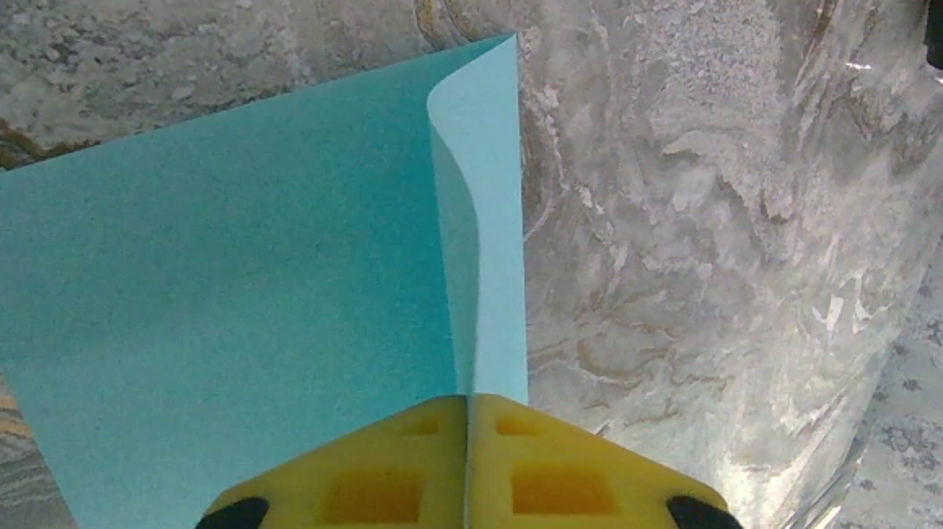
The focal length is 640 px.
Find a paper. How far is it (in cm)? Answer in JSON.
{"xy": [209, 295], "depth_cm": 9.9}
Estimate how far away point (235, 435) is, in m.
0.111
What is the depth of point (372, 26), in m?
0.106
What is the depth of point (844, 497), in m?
0.641
